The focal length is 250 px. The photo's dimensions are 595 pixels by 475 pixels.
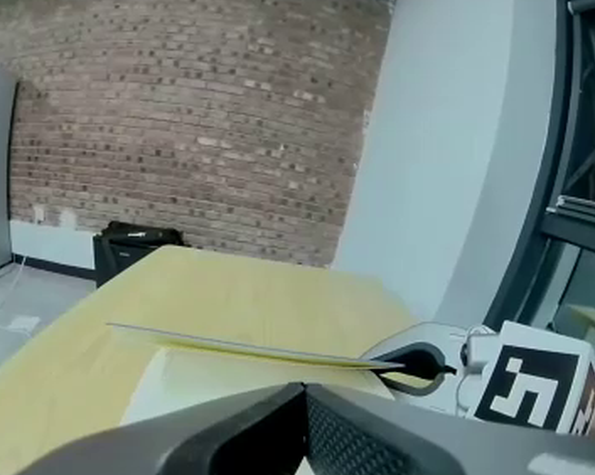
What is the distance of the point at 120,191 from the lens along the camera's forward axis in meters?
6.961

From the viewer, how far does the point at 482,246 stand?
10.105 feet

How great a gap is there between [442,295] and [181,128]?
755.8cm

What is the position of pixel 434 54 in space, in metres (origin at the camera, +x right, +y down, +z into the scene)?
(2.681, -3.781, 4.234)

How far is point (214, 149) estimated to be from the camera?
7.006m

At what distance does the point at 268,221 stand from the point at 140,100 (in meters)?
5.298

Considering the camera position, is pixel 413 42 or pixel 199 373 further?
pixel 413 42

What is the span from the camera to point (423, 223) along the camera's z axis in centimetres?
394.7

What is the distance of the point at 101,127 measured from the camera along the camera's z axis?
6.503m

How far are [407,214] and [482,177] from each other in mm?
1704

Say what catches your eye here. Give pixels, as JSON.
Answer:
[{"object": "cover", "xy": [253, 347]}]

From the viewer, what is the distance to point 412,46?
16.909ft

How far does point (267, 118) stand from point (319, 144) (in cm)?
164.8

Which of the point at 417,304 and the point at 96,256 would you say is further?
the point at 96,256

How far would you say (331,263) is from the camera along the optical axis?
8050mm

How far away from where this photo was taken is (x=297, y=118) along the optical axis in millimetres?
7041

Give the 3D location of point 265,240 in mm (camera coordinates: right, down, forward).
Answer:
(-969, 68, 7691)
